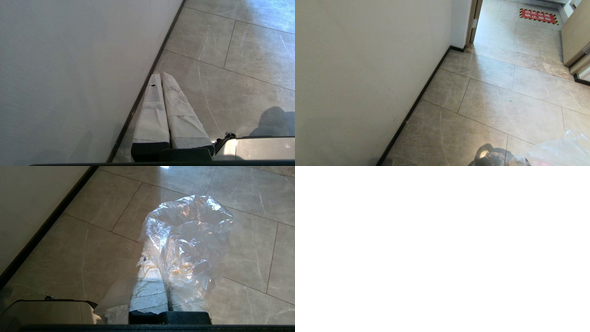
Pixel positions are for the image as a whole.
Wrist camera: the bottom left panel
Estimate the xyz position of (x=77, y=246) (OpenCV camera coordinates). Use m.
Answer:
(-0.387, -0.024, 0.806)

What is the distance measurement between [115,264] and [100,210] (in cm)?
36.1

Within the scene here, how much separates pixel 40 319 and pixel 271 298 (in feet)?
2.852

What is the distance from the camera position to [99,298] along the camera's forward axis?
0.691m

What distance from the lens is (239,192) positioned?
0.867 m

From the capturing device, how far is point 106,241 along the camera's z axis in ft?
2.641

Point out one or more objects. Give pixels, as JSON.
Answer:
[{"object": "trash bag", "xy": [191, 235]}]

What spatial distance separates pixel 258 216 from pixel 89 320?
938 millimetres

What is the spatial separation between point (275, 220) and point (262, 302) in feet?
1.487

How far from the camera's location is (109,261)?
2.493ft

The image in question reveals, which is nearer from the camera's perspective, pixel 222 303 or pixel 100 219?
pixel 222 303

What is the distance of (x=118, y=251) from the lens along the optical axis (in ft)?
2.548

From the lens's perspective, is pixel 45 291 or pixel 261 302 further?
pixel 45 291

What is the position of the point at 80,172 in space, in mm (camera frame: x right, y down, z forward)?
(-430, -497, 931)

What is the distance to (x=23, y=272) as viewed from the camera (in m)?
0.769

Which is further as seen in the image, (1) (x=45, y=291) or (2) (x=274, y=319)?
(1) (x=45, y=291)

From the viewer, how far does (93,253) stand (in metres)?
0.781

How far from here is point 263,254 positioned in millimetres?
712
